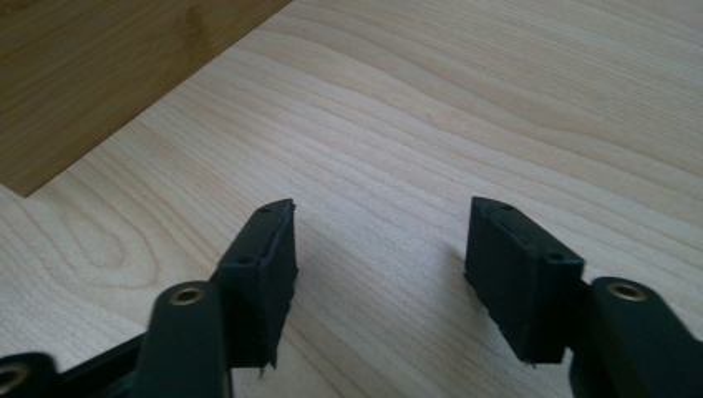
Operator: Give the depth of the surface at (591, 128) relative to the camera. Measure in inches.
Robot: 5.3in.
Operator: What's the distance from my viewpoint to the surface at (164, 249)? Measure in inches.
Robot: 4.4in.
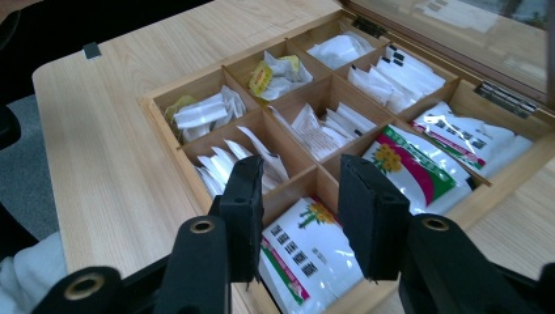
Operator: Give the depth of the surface at (145, 179) relative to the camera. Measure in inches.
Robot: 11.0in.
Operator: What's the distance from my viewpoint to the surface at (454, 183)? Measure in inches.
Robot: 6.5in.
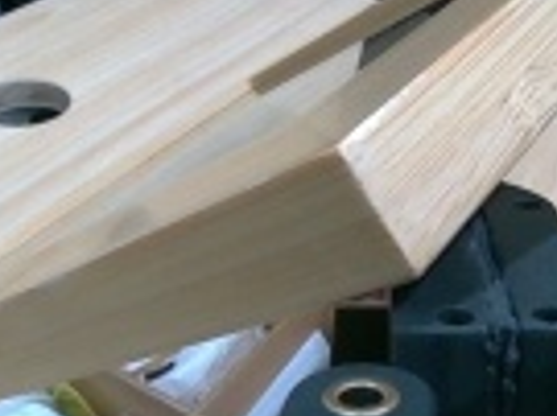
Operator: Give the depth of the surface at (464, 343) relative to the camera. Measure in inches.
Robot: 3.3in.
Operator: What's the distance from my viewpoint to the surface at (286, 26)? Measure in inches.
Robot: 23.8in.
